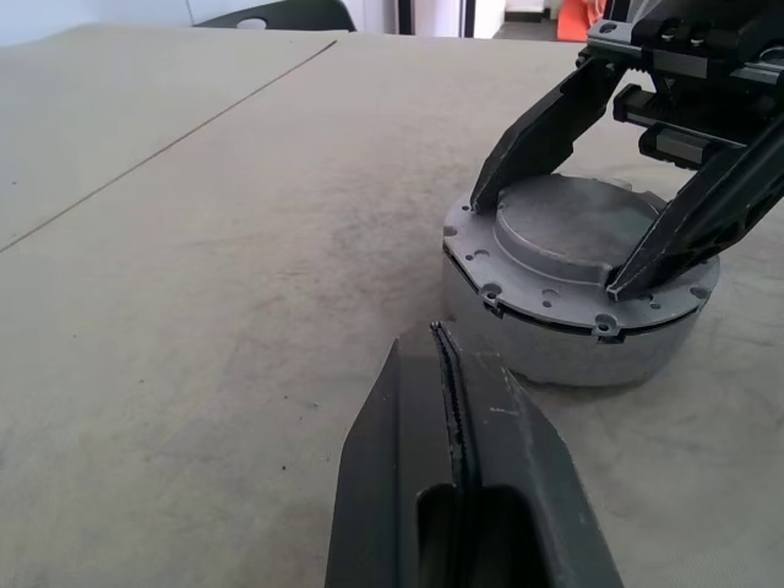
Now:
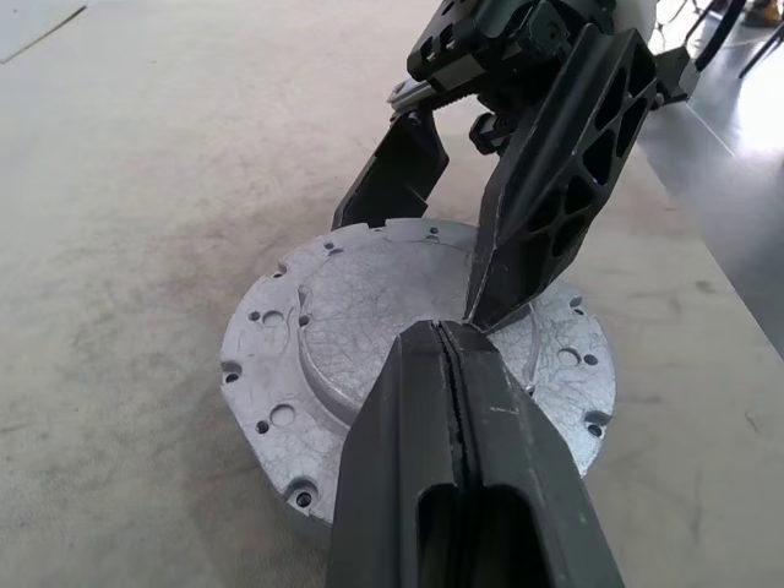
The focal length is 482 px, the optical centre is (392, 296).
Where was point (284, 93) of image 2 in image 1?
[487, 106]
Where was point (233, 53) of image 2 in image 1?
[448, 75]
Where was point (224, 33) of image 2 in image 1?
[442, 60]
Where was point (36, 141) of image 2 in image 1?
[306, 121]
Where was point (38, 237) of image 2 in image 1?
[310, 177]
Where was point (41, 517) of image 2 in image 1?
[315, 317]
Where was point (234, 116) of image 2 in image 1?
[446, 119]
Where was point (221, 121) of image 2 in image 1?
[436, 121]
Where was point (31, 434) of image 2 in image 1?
[309, 278]
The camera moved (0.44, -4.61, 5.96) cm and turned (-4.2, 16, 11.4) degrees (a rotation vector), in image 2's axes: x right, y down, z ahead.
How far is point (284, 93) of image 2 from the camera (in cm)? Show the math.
Match in image 1: (487, 106)
Lens distortion: small
Corrected for the turn = (487, 106) rotated by (4.2, -16, -11.4) degrees = (309, 63)
Shift in y = 63 - 93 = -30 px
Pixels from centre = 63 - 296 = -233 px
Depth = (focal length * move down - pixels from centre * move ahead) / shift = (482 * (-4.61) - (-233) * 5.96) / (-30) = (-2222.02 - (-1388.68)) / (-30) = -833.34 / (-30) = 27.8 cm
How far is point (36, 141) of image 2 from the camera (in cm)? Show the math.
Match in image 1: (306, 121)
Lens distortion: too large to triangulate
Estimated depth ~ 23.9 cm
